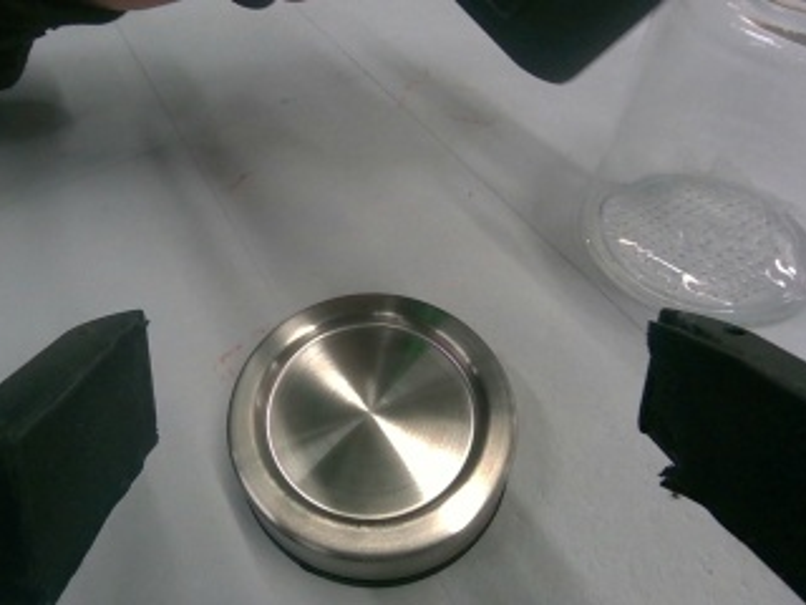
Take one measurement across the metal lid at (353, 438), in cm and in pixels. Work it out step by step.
True size: about 6.9 cm
Edges: (230, 438), (512, 438)
Apparent size = 512 - 230 = 282 px
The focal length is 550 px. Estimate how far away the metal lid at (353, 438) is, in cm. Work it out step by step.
Depth = focal length * true size / apparent size = 550 * 6.9 / 282 = 13.5 cm
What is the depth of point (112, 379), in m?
0.079
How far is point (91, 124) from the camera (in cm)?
24.9
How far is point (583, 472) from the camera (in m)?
0.142
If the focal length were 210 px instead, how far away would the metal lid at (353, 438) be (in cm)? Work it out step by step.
Depth = focal length * true size / apparent size = 210 * 6.9 / 282 = 5.1 cm
